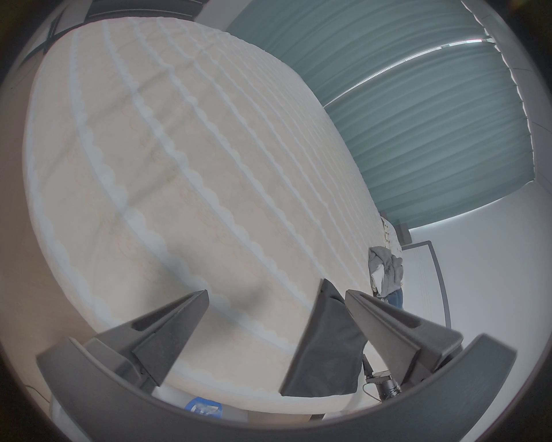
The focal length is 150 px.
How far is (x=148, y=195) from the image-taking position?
0.115 metres

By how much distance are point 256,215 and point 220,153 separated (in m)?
0.100

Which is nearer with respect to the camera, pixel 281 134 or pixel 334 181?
pixel 281 134

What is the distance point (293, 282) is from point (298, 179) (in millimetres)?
208

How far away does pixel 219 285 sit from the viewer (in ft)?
0.465

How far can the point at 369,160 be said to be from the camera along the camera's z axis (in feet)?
4.343

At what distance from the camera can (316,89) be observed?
1.131m

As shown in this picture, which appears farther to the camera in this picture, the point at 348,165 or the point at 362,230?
the point at 348,165

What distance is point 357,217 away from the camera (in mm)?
593

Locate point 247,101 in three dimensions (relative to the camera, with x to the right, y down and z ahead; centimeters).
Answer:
(-6.0, -26.0, 26.7)

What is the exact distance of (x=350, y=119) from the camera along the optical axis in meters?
1.182

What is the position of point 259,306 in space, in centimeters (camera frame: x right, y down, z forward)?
(-1.9, 10.4, 16.7)

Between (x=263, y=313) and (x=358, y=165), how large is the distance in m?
1.687

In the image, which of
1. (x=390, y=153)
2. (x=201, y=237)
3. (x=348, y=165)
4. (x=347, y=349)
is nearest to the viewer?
(x=201, y=237)

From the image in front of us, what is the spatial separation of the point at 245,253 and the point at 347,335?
0.307 m

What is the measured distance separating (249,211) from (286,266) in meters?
0.097

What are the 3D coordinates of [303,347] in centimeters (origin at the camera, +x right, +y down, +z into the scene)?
(4.3, 19.0, 18.0)

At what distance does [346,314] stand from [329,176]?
1.305ft

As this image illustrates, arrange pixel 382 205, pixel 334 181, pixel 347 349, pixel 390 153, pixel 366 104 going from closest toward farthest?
pixel 347 349
pixel 334 181
pixel 366 104
pixel 390 153
pixel 382 205

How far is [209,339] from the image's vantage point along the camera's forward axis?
0.376ft

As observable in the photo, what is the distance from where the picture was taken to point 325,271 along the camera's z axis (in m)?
0.290

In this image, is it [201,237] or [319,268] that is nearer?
[201,237]

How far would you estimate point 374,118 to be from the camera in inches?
41.98
